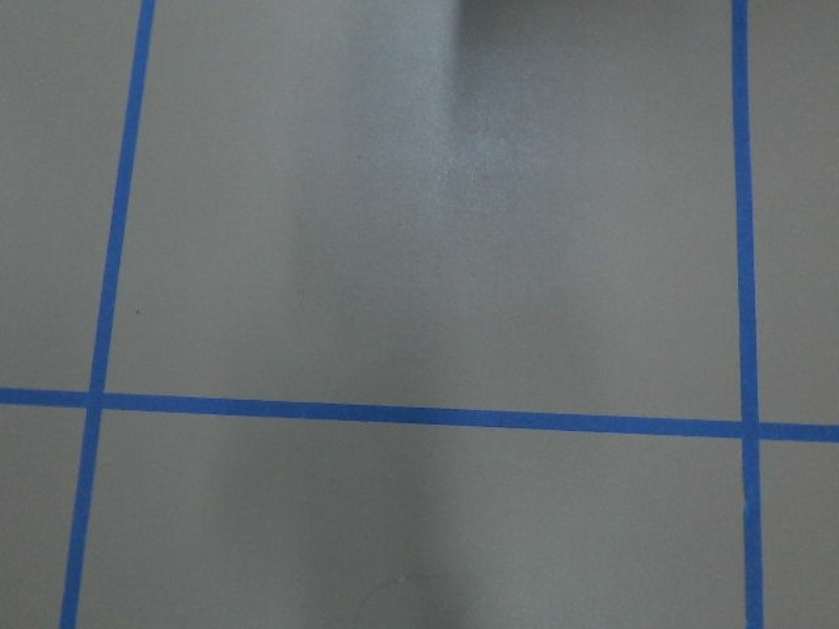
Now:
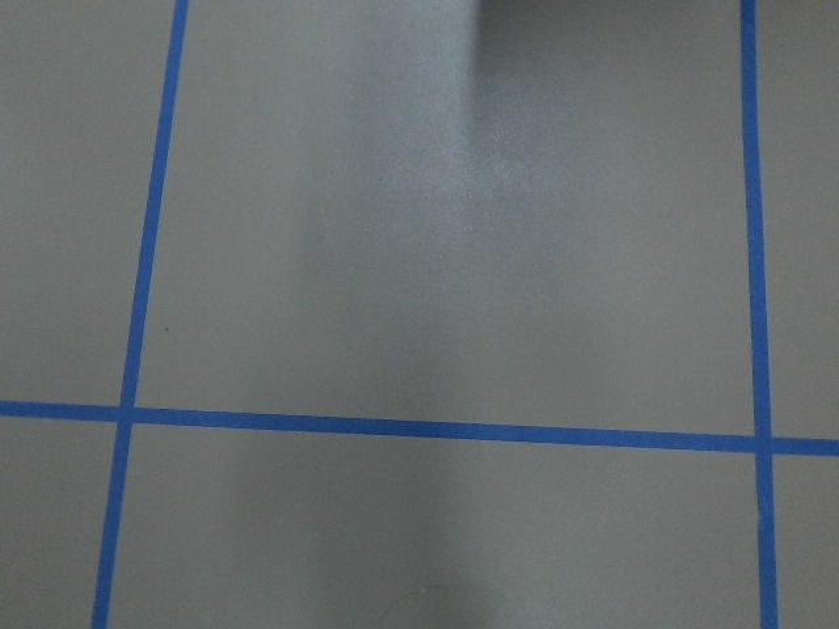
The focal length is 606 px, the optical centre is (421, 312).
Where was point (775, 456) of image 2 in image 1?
[762, 442]
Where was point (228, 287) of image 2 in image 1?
[202, 269]
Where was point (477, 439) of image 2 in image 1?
[458, 425]
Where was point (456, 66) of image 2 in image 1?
[438, 39]
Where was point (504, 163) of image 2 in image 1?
[487, 140]
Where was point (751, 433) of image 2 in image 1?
[739, 418]
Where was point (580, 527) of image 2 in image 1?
[563, 515]
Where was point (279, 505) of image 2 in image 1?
[255, 493]
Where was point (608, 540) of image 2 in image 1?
[592, 528]
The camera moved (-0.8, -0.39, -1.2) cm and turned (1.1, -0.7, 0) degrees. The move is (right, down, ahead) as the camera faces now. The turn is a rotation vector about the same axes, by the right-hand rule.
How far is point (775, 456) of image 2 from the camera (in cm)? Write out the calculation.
Match in image 1: (762, 442)
Lens distortion: small
Without the rotation = (762, 442) rotated by (-1.1, 0.7, 0) degrees = (773, 455)
Disparity in x = 773 - 775 = -2 px, too small to triangulate
Depth ≈ 36.4 cm
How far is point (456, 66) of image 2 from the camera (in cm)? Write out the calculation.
Match in image 1: (438, 39)
Lens distortion: small
Without the rotation = (438, 39) rotated by (-1.1, 0.7, 0) degrees = (445, 53)
Disparity in y = 53 - 66 = -13 px
Pixels from centre = 53 - 312 = -259 px
Depth = (focal length * move down - pixels from centre * move ahead) / disparity = (606 * (-0.39) - (-259) * (-1.2)) / (-13) = (-236.34 - 310.8) / (-13) = -547.14 / (-13) = 42.1 cm
